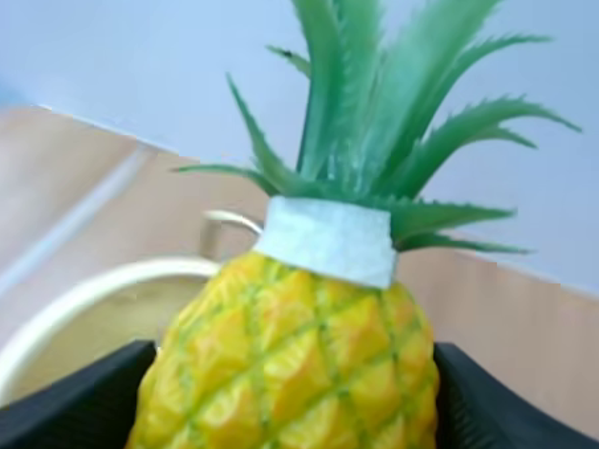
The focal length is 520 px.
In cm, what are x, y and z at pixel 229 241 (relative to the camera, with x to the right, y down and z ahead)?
(-5.6, 1.4, 42.9)

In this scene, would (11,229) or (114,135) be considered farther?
(114,135)

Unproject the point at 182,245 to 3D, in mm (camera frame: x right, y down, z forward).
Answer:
(-96, 18, 435)

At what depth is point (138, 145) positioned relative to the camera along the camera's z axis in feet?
1.78

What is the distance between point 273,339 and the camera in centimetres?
8.4

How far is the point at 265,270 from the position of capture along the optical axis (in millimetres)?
93

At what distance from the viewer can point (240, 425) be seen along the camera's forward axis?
79mm

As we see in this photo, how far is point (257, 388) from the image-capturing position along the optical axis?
0.08 meters

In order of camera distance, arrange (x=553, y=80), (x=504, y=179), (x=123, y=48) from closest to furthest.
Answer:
(x=553, y=80), (x=504, y=179), (x=123, y=48)

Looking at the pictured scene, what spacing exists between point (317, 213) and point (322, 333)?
0.02 m

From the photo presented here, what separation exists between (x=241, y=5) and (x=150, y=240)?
0.21m

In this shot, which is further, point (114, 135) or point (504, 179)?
point (114, 135)

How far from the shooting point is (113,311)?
0.31 m

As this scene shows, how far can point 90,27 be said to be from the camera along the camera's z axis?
44.7 cm

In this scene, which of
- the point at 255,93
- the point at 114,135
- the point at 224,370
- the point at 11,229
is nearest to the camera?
the point at 224,370

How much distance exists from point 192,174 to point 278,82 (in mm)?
171

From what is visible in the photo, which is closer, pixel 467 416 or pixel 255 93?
pixel 467 416

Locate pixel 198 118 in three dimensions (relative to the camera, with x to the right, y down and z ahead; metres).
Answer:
(-0.086, -0.091, 0.454)

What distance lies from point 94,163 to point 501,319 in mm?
411

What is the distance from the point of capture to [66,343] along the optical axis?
30.2cm

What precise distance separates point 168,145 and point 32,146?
16.1cm

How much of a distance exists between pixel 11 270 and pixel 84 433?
1.333 ft

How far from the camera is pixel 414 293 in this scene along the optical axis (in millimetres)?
363
